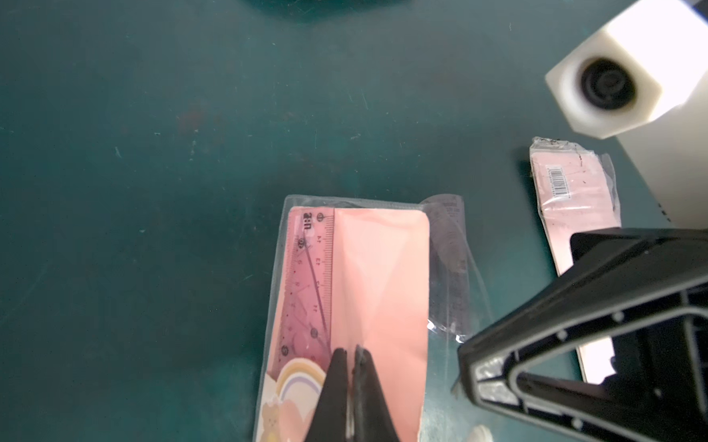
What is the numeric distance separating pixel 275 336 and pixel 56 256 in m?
0.120

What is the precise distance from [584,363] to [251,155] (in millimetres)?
273

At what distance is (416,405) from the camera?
0.308ft

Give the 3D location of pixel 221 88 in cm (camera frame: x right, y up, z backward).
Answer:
(-8.6, 8.1, -17.2)

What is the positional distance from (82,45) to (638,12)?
0.837 feet

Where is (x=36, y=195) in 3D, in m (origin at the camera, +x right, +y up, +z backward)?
(-0.160, 0.012, -0.132)

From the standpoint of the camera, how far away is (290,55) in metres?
0.192

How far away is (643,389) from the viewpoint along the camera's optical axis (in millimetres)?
89

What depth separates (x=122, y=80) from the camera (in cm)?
15.5

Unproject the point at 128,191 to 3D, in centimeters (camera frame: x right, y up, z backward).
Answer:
(-12.3, 1.5, -14.4)

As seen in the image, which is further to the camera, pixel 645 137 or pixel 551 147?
pixel 551 147

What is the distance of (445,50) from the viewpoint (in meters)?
0.239

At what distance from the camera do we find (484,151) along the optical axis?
0.225 m

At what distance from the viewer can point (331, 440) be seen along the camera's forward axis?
0.201 ft

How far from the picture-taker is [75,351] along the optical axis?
0.124 metres

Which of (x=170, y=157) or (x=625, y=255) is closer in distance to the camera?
(x=625, y=255)

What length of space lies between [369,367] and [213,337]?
9.9 centimetres

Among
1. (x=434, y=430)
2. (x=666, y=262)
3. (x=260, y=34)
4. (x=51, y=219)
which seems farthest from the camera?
(x=260, y=34)

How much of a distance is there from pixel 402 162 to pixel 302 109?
80mm

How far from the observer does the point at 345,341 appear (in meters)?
0.096

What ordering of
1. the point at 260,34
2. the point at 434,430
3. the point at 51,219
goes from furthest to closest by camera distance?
the point at 260,34, the point at 434,430, the point at 51,219

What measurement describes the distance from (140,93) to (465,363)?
0.214m

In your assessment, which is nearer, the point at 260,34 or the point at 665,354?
the point at 665,354
